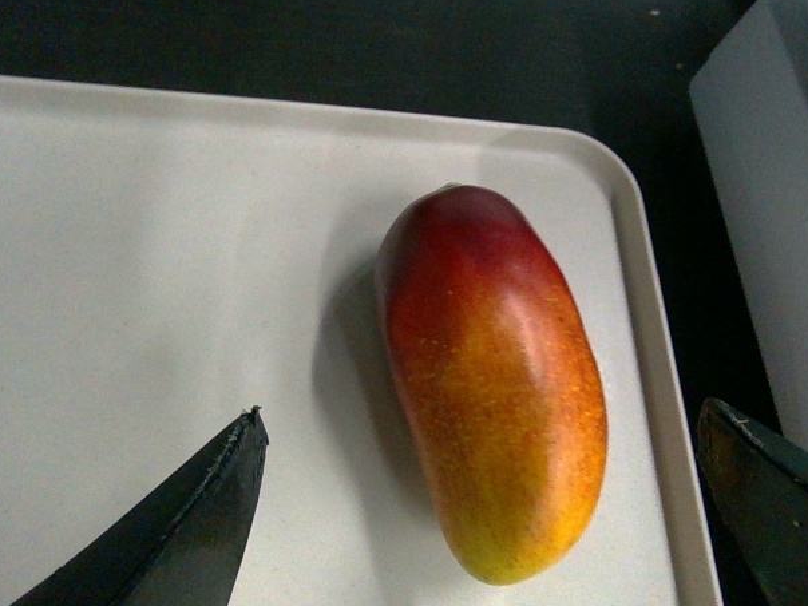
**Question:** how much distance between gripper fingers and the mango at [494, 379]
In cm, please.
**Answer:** 3.3 cm

